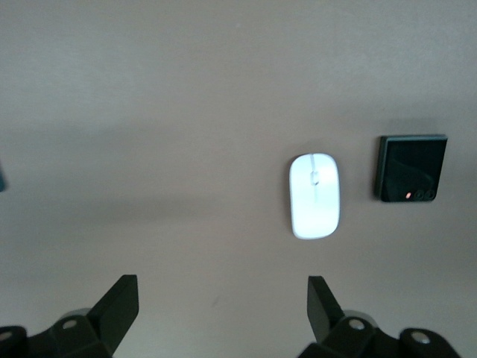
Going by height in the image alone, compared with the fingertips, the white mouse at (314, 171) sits higher.
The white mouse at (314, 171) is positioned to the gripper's right.
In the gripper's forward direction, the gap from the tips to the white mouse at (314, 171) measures 0.182 m.
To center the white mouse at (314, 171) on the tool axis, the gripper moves 0.096 m right and 0.059 m up.
